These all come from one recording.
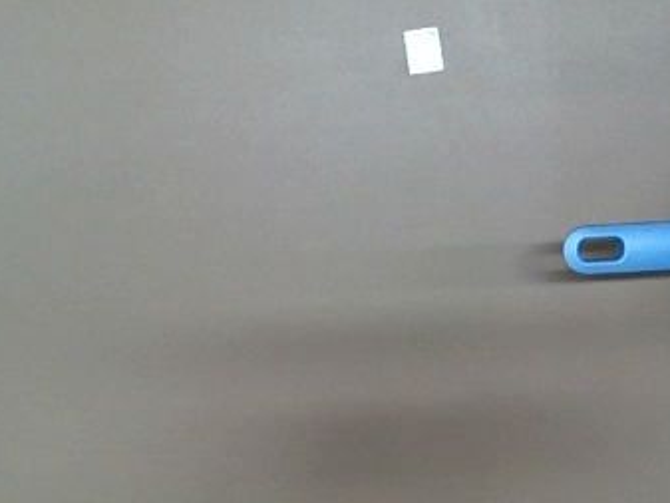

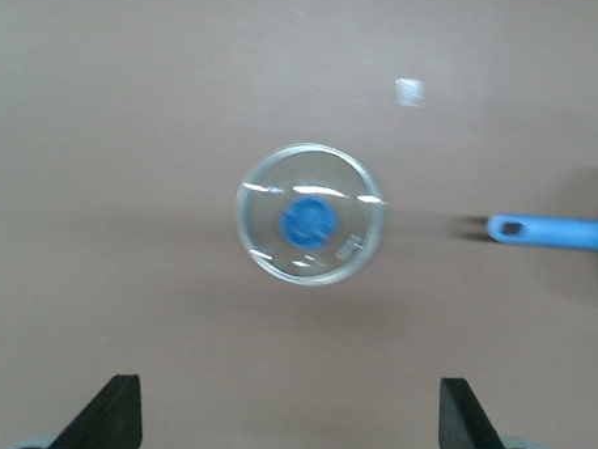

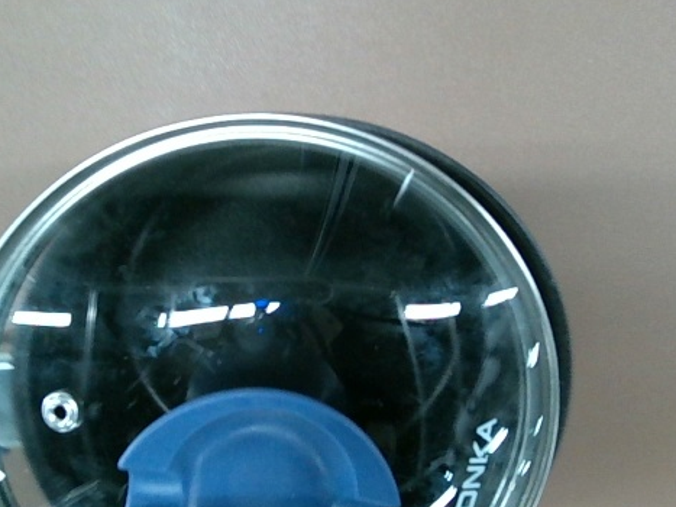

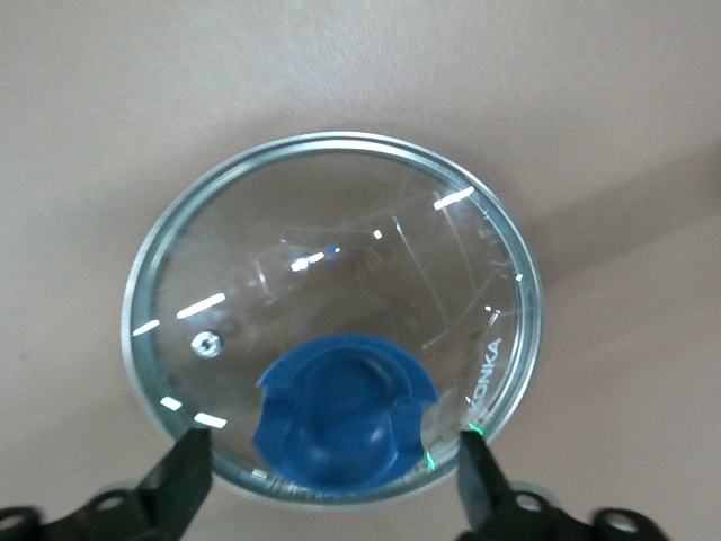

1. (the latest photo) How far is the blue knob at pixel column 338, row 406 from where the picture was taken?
13.1 cm
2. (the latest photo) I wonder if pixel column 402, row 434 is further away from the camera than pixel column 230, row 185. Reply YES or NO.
NO
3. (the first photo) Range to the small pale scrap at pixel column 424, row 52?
54.5 cm
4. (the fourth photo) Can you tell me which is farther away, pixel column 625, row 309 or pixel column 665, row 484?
pixel column 665, row 484
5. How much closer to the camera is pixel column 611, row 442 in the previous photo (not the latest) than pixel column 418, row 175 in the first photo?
27.9 cm
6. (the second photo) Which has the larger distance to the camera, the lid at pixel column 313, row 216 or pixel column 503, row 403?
pixel column 503, row 403
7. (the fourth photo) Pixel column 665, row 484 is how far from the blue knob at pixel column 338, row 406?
20.2 cm
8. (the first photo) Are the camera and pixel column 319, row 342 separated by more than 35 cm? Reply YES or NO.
YES
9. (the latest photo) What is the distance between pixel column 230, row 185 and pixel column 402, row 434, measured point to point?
10.6 cm
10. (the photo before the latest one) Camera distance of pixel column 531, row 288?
16.4 cm
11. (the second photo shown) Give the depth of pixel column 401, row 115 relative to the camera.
59.1 cm
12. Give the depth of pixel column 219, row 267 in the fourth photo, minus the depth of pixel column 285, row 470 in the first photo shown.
-41.9 cm
